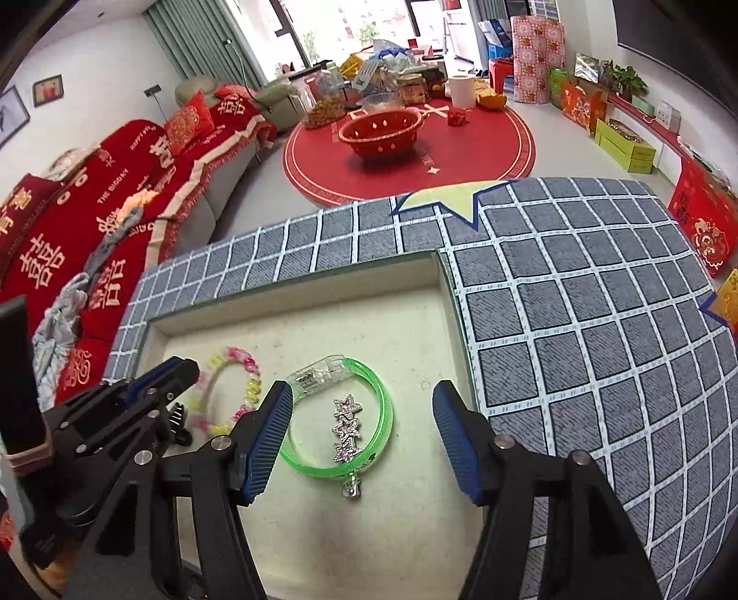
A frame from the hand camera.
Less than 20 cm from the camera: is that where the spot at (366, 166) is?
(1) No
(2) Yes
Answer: (1)
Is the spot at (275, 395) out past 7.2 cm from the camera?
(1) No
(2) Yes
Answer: (2)
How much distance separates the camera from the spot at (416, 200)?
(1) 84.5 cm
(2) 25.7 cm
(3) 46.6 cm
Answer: (2)
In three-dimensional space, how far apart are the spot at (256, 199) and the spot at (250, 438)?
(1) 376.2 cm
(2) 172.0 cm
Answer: (2)
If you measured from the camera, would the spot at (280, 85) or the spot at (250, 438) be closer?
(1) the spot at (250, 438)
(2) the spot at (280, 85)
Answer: (1)
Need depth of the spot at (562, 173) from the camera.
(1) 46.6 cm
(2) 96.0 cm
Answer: (2)
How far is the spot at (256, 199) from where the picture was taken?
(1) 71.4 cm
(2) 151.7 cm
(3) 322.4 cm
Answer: (2)
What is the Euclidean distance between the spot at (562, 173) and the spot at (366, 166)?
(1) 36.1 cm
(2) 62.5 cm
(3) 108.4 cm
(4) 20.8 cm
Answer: (3)
